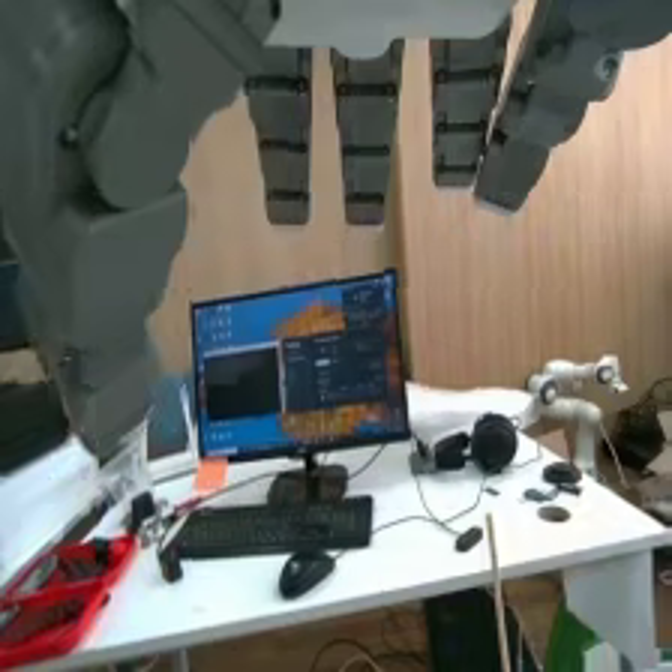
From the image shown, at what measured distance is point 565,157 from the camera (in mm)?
2680

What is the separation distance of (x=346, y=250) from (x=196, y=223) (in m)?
1.005

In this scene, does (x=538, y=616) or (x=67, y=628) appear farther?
(x=538, y=616)

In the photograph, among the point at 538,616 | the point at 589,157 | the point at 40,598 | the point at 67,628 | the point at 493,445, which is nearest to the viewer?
the point at 67,628

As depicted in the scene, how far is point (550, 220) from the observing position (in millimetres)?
2684

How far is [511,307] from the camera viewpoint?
2.674 m

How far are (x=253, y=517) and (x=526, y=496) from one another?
0.598 meters

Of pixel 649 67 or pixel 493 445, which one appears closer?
pixel 493 445

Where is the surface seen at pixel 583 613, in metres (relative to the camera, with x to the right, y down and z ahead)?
(0.444, 0.384, 0.744)

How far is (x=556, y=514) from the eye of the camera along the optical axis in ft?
2.617

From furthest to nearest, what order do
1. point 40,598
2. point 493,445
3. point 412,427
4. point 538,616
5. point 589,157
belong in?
point 589,157, point 538,616, point 412,427, point 493,445, point 40,598

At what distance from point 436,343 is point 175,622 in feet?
7.157

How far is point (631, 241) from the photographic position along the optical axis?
274.3 cm

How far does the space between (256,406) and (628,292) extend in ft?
9.141

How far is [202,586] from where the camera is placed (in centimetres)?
75.1

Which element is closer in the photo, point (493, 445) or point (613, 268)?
point (493, 445)

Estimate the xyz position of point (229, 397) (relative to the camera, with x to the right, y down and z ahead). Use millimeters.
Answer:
(-286, 123, 1058)

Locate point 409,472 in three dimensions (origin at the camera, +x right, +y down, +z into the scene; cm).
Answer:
(17.8, 26.9, 106.2)

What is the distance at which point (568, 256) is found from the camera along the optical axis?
2.707 metres

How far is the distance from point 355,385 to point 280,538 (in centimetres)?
33.3

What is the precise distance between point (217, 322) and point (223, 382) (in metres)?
0.119

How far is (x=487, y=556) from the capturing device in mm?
714

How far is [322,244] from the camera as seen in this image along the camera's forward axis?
2.756 metres
